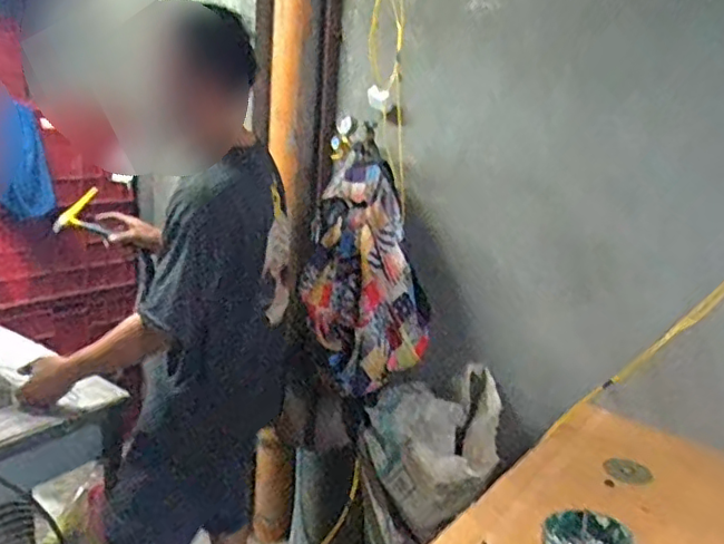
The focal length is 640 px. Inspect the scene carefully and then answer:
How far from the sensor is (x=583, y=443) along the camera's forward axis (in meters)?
1.323

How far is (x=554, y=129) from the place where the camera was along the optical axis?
1391mm

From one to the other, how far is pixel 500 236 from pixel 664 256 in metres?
0.373

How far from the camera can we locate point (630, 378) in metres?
1.464

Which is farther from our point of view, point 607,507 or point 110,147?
point 110,147

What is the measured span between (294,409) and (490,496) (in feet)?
1.995

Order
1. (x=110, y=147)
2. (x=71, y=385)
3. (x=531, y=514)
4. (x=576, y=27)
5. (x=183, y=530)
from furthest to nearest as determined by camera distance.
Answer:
1. (x=110, y=147)
2. (x=183, y=530)
3. (x=71, y=385)
4. (x=576, y=27)
5. (x=531, y=514)

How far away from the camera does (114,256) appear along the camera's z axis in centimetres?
218.2

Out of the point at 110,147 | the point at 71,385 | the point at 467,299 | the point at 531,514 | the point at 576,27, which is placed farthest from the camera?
the point at 110,147

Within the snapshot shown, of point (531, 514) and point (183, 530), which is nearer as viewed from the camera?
point (531, 514)

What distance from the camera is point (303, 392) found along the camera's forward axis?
60.42 inches

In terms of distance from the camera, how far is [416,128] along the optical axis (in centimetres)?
153.6

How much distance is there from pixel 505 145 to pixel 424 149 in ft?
0.640

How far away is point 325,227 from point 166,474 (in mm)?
669

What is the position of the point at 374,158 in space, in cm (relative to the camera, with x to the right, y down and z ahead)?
(3.0, -26.3, 149.4)

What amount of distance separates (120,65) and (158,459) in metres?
0.888

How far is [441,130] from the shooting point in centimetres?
150.5

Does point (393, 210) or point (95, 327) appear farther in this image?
point (95, 327)

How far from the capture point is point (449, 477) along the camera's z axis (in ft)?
4.218

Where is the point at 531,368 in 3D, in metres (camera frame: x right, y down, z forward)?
(0.449, 0.254, 1.699)

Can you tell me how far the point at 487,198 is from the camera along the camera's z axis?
1.555 meters

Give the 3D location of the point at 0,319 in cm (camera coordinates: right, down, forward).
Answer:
(-116.9, 15.3, 208.0)

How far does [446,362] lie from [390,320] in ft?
1.140
